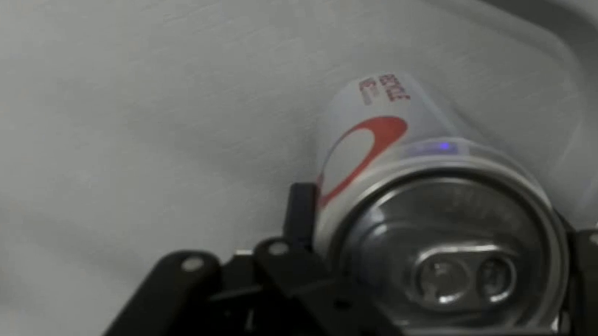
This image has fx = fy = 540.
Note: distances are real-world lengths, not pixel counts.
* **point-to-point distance point [169, 130]–point [425, 105]:** 0.115m
* **distance between point [503, 273] and point [189, 59]:** 0.147m
* **point [279, 8] camera range:** 0.210m
* **farther target (point [478, 53], point [503, 273]):** point [478, 53]
* **front-most of point [189, 59], point [425, 105]:** point [425, 105]
